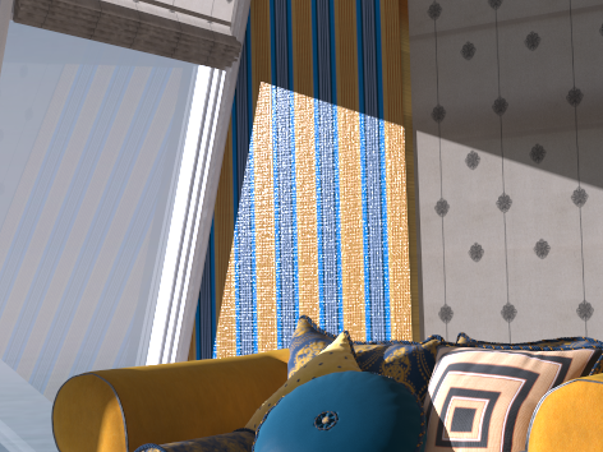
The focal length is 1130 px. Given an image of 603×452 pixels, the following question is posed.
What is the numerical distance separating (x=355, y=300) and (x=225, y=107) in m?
1.20

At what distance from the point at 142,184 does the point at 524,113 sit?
86.9ft

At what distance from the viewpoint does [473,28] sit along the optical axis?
499 centimetres

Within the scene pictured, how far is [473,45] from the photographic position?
499cm

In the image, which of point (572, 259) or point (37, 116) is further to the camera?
point (37, 116)

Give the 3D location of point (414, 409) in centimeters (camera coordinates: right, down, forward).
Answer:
(30, 48, 297)

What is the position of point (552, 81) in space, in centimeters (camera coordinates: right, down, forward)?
(107, -62, 476)

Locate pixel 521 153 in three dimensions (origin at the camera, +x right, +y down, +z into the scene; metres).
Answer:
(0.95, -0.31, 4.84)

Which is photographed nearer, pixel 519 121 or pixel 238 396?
pixel 238 396

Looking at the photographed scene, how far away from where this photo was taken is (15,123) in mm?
28944

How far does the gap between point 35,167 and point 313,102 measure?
80.9 feet

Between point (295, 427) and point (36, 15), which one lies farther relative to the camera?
point (36, 15)

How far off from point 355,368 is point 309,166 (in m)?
2.27

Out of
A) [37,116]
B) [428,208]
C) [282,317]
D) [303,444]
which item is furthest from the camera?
[37,116]

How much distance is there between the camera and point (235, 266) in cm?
570

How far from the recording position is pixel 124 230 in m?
30.5

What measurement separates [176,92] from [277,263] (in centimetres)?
2638

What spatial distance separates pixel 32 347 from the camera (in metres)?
29.1

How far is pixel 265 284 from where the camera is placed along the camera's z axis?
5.59m

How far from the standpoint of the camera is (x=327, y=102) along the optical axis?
541 cm

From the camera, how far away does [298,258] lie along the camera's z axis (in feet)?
18.0

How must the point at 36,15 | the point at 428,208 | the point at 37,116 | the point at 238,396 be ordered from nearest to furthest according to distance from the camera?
the point at 238,396 → the point at 36,15 → the point at 428,208 → the point at 37,116

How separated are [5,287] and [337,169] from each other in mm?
24522
